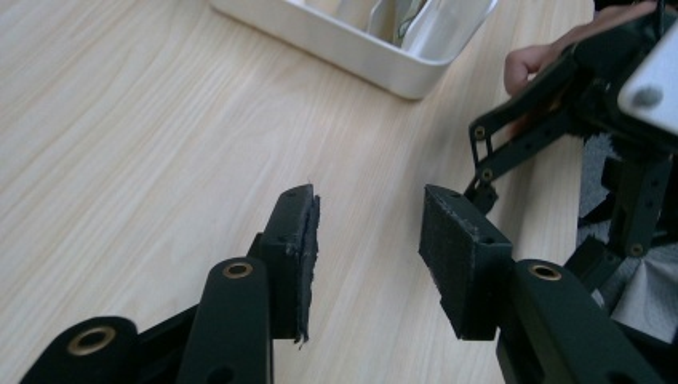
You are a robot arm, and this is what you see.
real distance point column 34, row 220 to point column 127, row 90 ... 11.0cm
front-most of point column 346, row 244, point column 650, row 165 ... Point column 650, row 165
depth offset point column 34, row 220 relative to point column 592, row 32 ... 6.6cm
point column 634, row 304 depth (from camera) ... 27.7cm
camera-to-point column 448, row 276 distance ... 8.6cm
